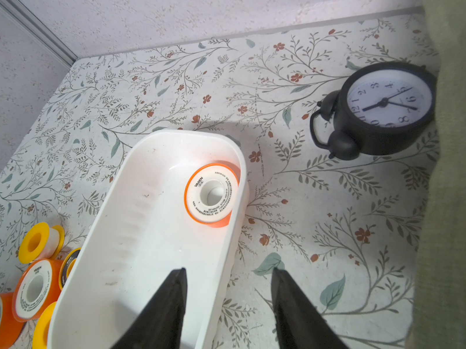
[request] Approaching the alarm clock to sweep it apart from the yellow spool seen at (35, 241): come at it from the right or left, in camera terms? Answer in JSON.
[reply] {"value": "left"}
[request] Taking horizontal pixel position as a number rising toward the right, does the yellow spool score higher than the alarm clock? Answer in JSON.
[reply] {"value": "no"}
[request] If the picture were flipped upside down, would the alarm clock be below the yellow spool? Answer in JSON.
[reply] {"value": "yes"}
